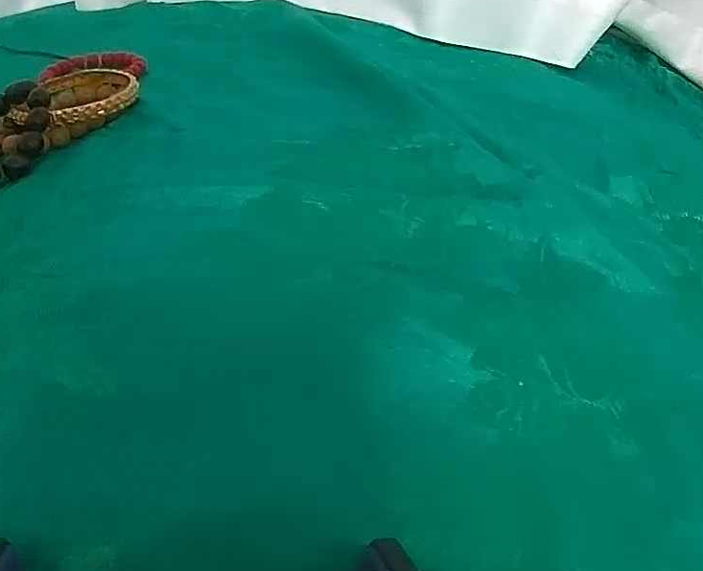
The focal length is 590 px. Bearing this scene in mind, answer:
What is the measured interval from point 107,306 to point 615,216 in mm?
234

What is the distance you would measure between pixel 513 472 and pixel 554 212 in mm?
148

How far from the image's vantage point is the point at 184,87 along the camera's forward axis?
31.5 cm

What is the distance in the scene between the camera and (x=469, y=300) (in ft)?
0.639

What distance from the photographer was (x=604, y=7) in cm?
48.9

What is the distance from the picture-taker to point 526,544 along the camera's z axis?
0.126 metres

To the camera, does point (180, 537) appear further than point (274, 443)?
No

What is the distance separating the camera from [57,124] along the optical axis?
0.246m

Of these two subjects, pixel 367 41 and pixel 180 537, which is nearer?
pixel 180 537

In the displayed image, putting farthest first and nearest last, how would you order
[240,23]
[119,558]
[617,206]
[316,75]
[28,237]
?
1. [240,23]
2. [316,75]
3. [617,206]
4. [28,237]
5. [119,558]

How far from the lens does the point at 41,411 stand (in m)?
0.128

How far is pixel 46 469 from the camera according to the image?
0.116m

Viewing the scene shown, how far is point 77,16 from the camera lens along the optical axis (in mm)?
454

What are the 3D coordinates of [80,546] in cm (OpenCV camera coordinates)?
(-5.4, 5.4, 10.3)

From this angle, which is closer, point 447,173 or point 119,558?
point 119,558

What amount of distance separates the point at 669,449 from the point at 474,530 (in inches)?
3.11

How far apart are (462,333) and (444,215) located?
6.9cm

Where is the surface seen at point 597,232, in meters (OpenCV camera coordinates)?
(0.113, -0.027, 0.252)

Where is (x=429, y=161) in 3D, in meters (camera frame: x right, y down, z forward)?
(0.038, -0.058, 0.271)

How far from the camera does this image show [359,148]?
27.0cm

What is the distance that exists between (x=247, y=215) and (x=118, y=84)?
143mm

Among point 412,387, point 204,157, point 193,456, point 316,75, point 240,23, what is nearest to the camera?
point 193,456

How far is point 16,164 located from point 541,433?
0.223 meters
